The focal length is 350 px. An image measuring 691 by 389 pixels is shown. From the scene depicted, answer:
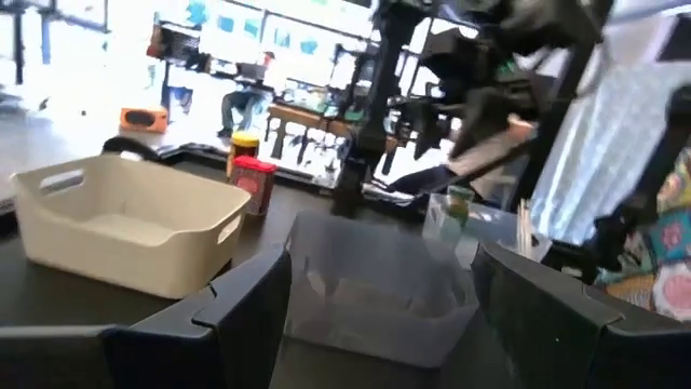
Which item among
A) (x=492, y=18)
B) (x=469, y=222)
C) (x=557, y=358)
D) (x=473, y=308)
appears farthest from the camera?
(x=469, y=222)

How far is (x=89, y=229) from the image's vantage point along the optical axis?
32.8cm

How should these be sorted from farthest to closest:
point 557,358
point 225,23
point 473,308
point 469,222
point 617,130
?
point 225,23 → point 617,130 → point 469,222 → point 473,308 → point 557,358

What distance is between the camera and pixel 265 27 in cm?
315.0

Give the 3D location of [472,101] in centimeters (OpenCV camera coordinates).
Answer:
(13.5, -10.6, 38.0)

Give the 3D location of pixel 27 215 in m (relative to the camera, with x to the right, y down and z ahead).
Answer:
(-0.308, 0.017, 0.331)

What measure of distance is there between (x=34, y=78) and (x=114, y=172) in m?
3.892

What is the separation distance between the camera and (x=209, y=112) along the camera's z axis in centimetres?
324.0

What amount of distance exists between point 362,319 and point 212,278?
172 mm

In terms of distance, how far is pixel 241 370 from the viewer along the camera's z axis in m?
0.069

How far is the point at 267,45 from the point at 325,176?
2.833 m

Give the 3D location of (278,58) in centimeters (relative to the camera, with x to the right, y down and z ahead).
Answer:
(-65.2, -128.2, 321.2)

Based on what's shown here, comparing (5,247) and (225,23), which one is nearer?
(5,247)

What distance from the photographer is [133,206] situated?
469mm

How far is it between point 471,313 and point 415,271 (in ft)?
0.430

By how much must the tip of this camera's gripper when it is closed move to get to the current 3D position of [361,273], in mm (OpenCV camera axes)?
(6, 80, 348)

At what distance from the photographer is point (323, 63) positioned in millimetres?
3223

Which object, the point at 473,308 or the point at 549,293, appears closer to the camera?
the point at 549,293

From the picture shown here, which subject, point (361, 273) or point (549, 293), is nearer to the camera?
point (549, 293)

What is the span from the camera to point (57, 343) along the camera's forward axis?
0.114 ft

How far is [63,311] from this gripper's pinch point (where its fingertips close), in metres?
0.330

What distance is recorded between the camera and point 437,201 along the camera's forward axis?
2.175 feet

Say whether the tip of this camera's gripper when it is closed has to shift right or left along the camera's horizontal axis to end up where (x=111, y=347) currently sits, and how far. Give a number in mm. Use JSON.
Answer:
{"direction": "left", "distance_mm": 35}

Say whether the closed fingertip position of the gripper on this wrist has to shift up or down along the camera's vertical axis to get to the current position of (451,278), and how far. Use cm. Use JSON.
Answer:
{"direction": "down", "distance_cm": 7.4}

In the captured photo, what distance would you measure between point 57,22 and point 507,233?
4.137 m

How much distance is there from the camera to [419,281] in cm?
45.8

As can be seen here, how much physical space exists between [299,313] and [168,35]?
3.594m
